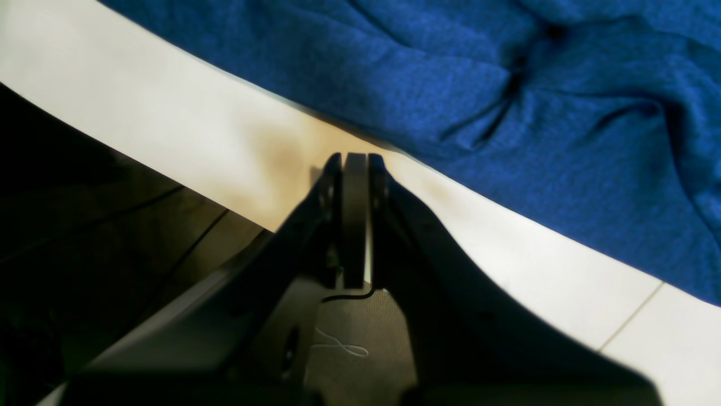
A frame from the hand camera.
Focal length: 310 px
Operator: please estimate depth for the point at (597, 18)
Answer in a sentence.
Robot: I'd say 0.134 m.
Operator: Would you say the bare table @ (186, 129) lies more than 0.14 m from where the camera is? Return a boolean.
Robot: True
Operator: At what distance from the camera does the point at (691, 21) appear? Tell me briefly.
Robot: Approximately 0.128 m.
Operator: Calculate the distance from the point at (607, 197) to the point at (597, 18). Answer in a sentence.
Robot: I'd say 0.081 m.
